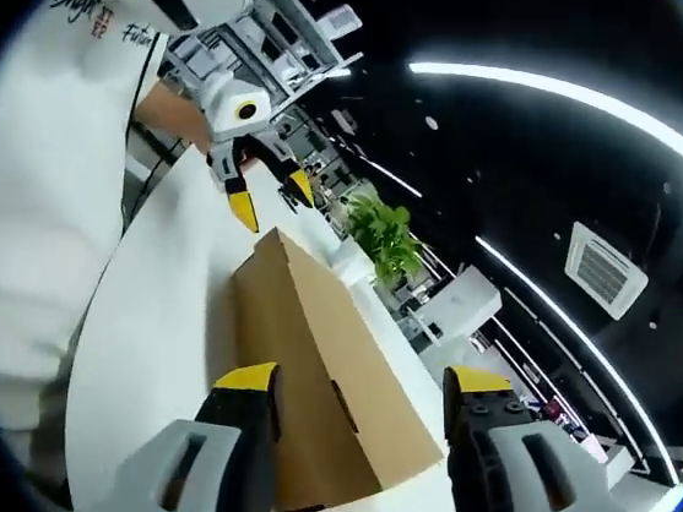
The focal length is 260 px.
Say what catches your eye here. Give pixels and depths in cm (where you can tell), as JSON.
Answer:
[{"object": "white shirt", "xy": [52, 197]}, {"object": "shoe box", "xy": [315, 370], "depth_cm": 17.0}, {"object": "green plant", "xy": [385, 238], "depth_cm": 84.8}, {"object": "bench", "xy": [162, 322], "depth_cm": 17.1}]

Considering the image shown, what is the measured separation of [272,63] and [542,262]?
3.991 metres

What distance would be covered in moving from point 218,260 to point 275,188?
30.15 inches

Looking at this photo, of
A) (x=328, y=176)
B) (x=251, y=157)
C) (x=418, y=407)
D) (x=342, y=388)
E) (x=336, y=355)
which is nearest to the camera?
(x=342, y=388)

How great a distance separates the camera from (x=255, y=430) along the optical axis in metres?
0.062

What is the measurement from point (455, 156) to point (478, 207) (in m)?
0.931

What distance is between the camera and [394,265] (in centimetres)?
87.5

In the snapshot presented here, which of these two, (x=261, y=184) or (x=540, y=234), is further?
(x=540, y=234)

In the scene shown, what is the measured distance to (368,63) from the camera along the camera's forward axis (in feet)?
9.880

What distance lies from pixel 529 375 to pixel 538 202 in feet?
13.758

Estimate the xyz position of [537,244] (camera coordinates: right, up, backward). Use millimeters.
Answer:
(2570, 142, -2681)

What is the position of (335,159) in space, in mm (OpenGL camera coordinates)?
(-144, 2074, -5310)

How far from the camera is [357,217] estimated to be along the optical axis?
90.7 cm

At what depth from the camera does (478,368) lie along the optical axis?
1.009 m

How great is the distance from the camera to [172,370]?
0.486ft

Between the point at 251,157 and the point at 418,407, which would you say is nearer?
the point at 251,157

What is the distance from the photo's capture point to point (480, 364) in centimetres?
102.0

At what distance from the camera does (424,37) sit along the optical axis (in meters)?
1.810
